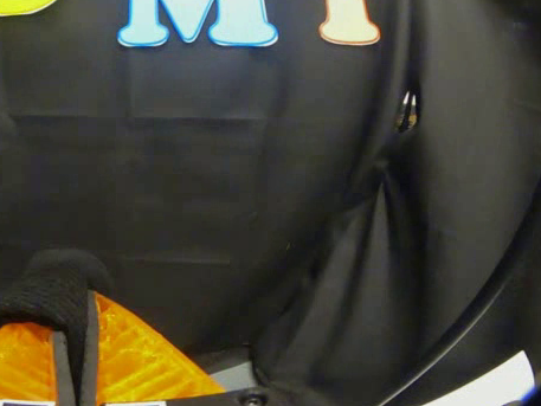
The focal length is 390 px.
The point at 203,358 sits 1164 millimeters from the camera.
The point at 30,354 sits 86 millimeters from the camera.
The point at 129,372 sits 90 millimeters from the camera.
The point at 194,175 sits 820 millimeters from the camera.
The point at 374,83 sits 900 millimeters from the camera.
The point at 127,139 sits 742 millimeters from the camera.
